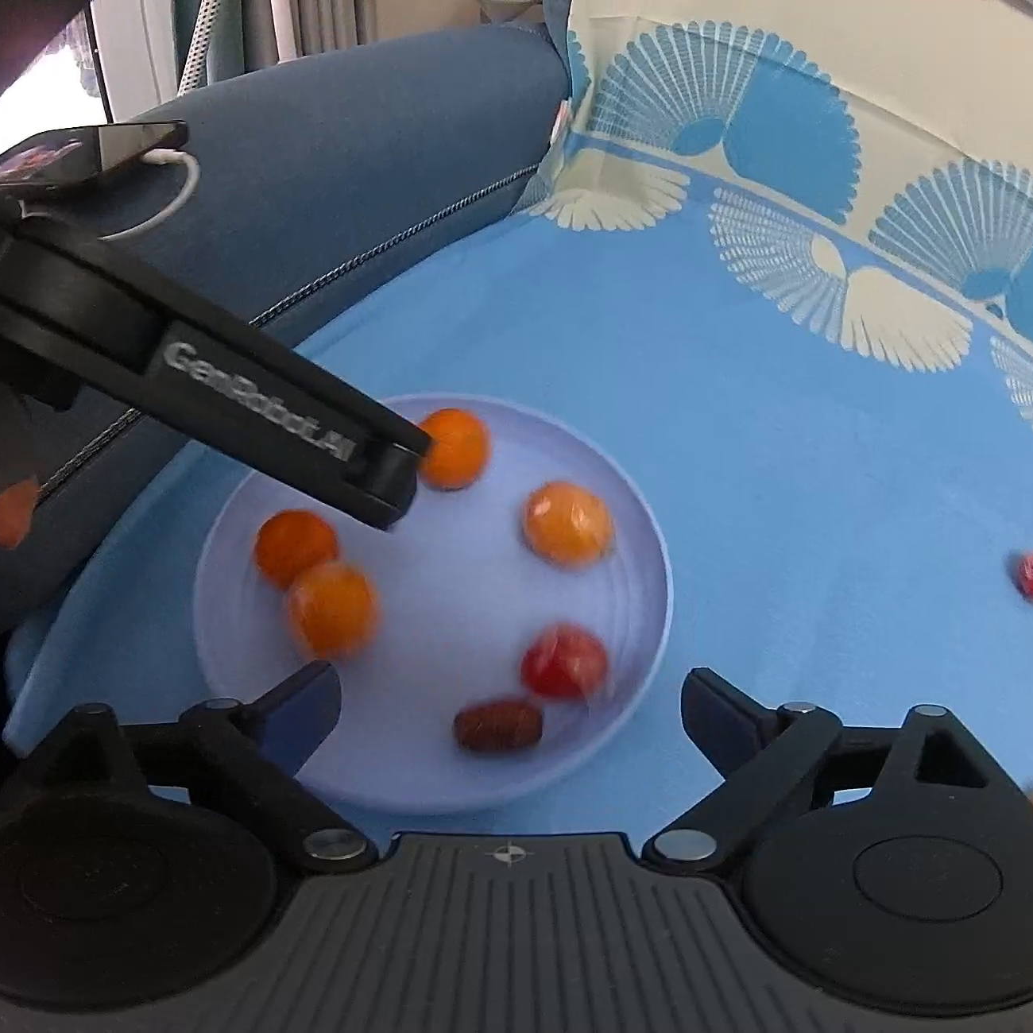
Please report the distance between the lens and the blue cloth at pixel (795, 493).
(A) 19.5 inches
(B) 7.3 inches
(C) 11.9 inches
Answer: (C)
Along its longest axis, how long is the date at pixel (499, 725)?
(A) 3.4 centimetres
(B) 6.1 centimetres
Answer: (A)
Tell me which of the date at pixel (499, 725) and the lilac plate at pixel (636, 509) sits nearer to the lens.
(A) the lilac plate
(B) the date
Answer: (B)
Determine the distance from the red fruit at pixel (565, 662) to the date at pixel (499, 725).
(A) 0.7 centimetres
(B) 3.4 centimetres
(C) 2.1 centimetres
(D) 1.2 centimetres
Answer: (B)
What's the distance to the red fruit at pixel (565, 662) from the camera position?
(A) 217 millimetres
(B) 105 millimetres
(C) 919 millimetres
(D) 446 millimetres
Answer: (A)
